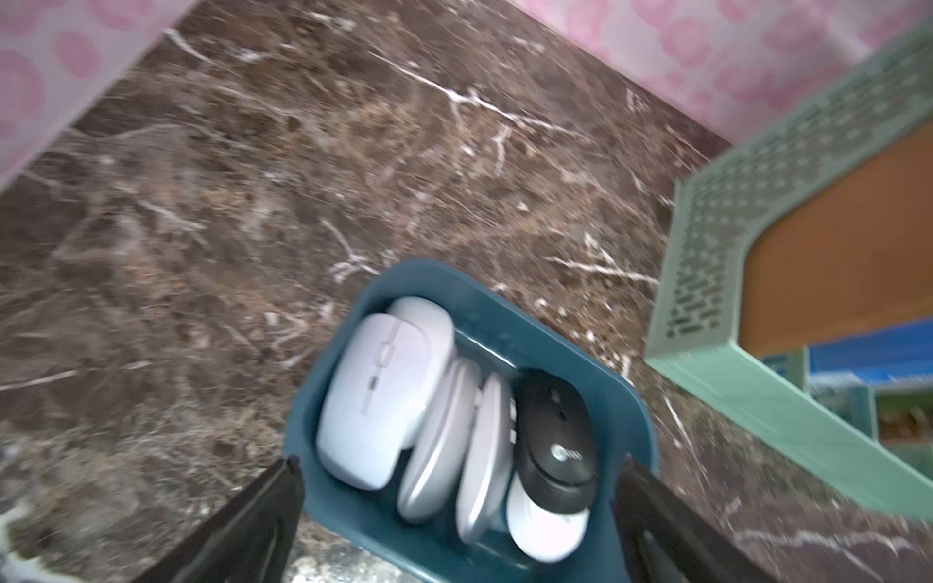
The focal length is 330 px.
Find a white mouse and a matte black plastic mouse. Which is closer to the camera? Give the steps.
White mouse: pixel (371, 414), depth ≈ 20.2 cm
Matte black plastic mouse: pixel (555, 448), depth ≈ 22.6 cm
Compare the depths: 20.2 < 22.6
Answer: white mouse
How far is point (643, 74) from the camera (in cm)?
49.7
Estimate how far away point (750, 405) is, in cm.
31.0
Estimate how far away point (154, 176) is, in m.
0.258
